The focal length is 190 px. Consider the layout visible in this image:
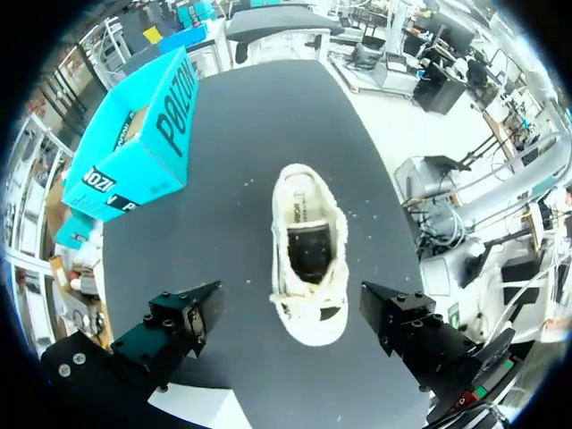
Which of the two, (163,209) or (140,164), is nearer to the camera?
(140,164)

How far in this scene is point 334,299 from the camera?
0.675 ft

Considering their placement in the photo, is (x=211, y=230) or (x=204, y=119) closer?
(x=211, y=230)

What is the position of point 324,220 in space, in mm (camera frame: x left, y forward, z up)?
(-43, 238, 0)

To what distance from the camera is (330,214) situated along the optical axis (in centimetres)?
23.2

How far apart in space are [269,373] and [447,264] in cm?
97.0

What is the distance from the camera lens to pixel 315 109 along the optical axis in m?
0.388

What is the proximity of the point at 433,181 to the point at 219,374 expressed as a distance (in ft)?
3.971

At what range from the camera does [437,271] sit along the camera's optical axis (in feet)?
2.394

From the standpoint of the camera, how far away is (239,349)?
0.800ft

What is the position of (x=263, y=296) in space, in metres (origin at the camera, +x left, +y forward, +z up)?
(0.043, 0.272, -0.117)

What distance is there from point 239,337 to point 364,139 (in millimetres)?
449

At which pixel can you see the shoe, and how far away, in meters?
[307,251], 0.226 meters

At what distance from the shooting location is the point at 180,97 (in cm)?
31.5

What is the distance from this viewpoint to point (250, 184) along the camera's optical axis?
325 millimetres

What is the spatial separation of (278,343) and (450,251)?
3.328 ft

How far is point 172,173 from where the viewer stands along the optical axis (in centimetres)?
28.3

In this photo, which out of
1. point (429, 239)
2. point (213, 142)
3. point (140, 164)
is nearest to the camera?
point (140, 164)
